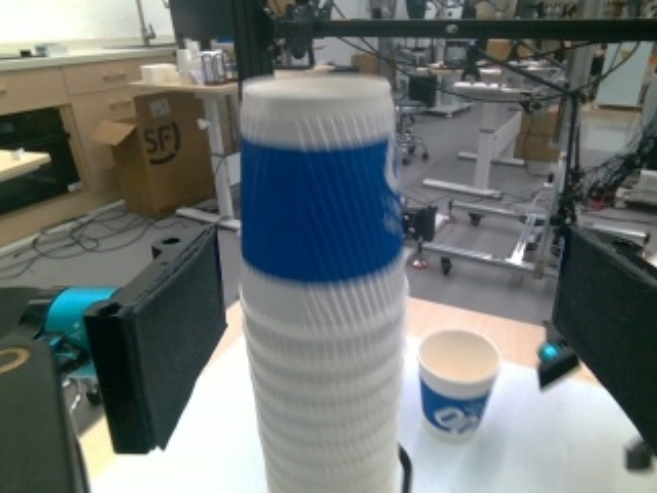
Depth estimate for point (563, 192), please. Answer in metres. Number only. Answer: 1.656
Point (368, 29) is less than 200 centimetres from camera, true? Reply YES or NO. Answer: YES.
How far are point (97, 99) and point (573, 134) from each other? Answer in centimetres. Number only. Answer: 239.5
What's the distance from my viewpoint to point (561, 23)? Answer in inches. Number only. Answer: 33.8
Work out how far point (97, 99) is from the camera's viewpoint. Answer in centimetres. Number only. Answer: 250.0
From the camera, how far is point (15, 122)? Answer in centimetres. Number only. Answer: 219.5
